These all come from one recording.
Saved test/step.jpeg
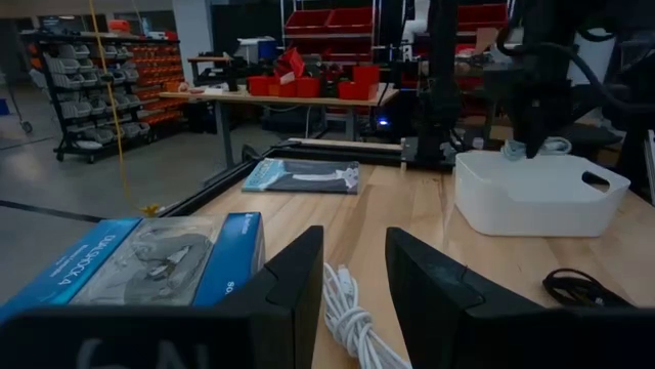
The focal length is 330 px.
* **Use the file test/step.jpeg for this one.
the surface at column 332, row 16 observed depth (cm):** 448
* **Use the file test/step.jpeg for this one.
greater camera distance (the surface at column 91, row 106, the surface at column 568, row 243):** surface at column 91, row 106
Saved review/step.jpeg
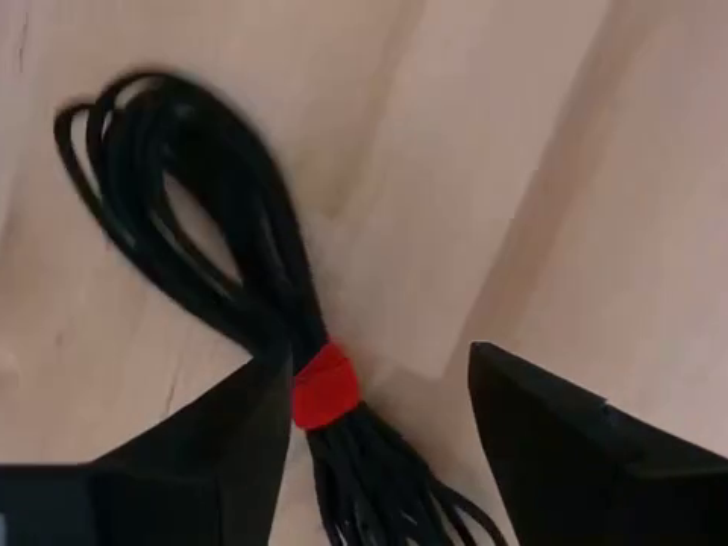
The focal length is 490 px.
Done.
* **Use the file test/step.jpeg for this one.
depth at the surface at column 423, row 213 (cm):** 54
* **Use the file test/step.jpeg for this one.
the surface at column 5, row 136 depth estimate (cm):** 469
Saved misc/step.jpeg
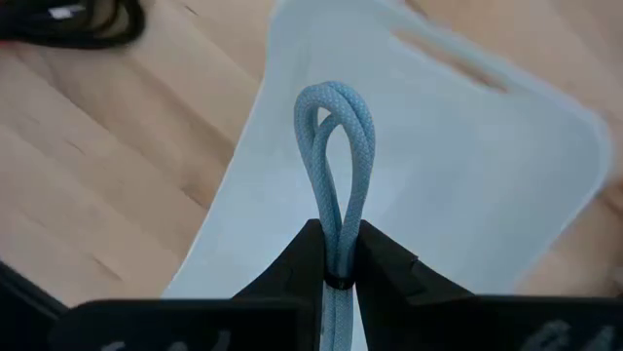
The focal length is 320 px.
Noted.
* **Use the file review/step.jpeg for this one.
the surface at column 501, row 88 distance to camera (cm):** 13
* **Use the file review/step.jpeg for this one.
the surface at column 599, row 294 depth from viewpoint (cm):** 14
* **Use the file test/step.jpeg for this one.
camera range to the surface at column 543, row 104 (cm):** 42
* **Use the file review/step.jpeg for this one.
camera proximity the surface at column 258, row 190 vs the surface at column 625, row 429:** surface at column 625, row 429
